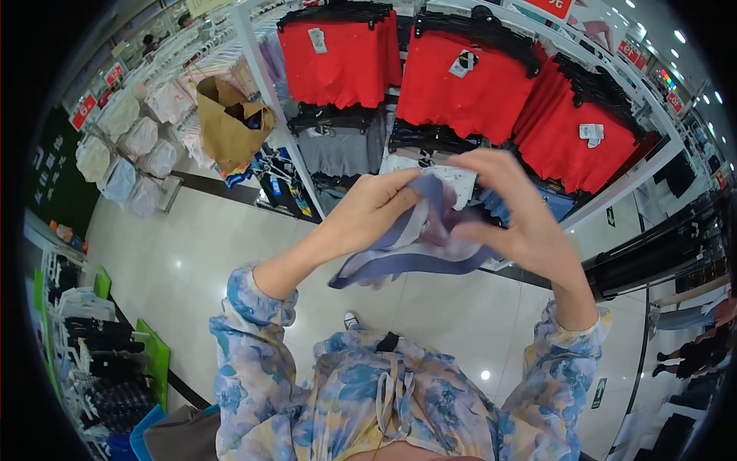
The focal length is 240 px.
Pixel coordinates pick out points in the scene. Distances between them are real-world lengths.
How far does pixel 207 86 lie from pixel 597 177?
122.3cm

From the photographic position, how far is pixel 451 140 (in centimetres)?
70.5

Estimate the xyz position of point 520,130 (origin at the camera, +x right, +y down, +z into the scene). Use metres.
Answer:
(0.436, -0.300, 0.539)

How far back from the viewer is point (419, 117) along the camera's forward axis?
1.933 ft

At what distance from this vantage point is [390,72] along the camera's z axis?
1.899 feet

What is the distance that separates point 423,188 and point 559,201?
757mm

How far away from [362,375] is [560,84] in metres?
0.706

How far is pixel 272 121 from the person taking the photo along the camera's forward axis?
642 millimetres

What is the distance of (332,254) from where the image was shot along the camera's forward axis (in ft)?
0.766

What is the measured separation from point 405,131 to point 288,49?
45.5 cm

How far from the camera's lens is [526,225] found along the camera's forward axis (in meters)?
0.167

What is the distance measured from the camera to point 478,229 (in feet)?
0.663

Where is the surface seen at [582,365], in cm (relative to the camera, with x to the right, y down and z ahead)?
(28.8, 17.9, 17.7)

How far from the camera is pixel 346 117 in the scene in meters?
0.711

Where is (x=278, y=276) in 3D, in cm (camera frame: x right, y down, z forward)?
(-10.1, 4.9, 24.6)

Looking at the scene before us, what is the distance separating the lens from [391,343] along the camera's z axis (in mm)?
448

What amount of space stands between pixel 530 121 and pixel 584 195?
0.382 m
